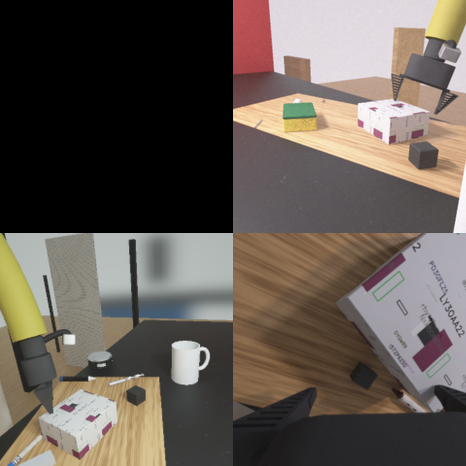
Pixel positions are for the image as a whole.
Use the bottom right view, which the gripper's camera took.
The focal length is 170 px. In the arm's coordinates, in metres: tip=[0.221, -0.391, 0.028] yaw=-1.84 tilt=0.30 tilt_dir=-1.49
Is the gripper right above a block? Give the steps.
Block: at (363, 376)
Spot straight below the gripper: (366, 379)
Gap right in the image: about -0.003 m
Gap up in the image: about 0.003 m
Image right, in the arm's axes = (cos(yaw), sin(yaw)) = (cos(-1.84), sin(-1.84)) = (-0.266, -0.964)
Image up, in the arm's axes = (-sin(yaw), cos(yaw)) = (0.964, -0.266)
Move = gap right * image right + gap up * image up = -0.003 * (-0.266, -0.964) + 0.003 * (0.964, -0.266) = (0.004, 0.002) m
Target = tip + move = (0.221, -0.391) + (0.004, 0.002) = (0.225, -0.389) m
Length of the move = sqrt(0.004^2 + 0.002^2) = 0.004 m
Lined up (within 0.02 m)? 0.004 < 0.02, so yes
